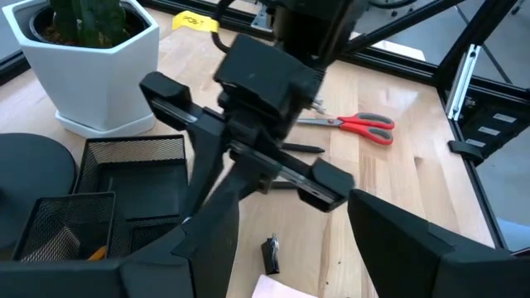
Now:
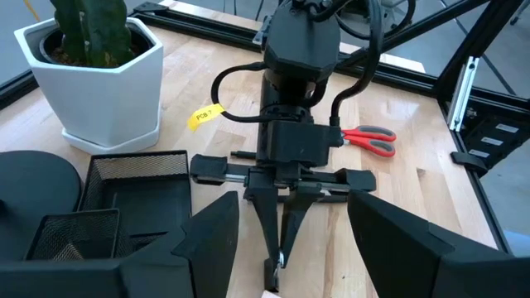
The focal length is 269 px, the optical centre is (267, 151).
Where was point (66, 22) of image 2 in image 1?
[57, 0]
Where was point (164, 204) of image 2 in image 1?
[160, 188]
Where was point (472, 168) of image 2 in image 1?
[469, 157]
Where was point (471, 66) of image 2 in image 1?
[472, 54]
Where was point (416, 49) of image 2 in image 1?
[417, 37]
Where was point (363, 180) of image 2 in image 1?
moved
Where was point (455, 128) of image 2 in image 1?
[453, 117]
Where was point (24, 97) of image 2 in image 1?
[16, 78]
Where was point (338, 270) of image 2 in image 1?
[334, 255]
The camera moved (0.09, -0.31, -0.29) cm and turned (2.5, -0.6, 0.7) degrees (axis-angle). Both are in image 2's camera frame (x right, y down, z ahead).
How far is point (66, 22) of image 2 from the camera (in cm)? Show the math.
Match in image 1: (57, 0)
Lens distortion: small
With the camera's turn undone = (57, 0) rotated by (-2.5, 0.6, -0.7) degrees = (64, 19)
Shift in y = 19 - 22 = -3 px, too small to triangulate
Depth: about 26.6 cm
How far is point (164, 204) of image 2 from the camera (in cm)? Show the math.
Match in image 1: (160, 188)
Lens distortion: small
With the camera's turn undone = (160, 188) rotated by (-2.5, 0.6, -0.7) degrees = (163, 201)
Shift in y = 201 - 204 = -3 px, too small to triangulate
Depth: about 32.4 cm
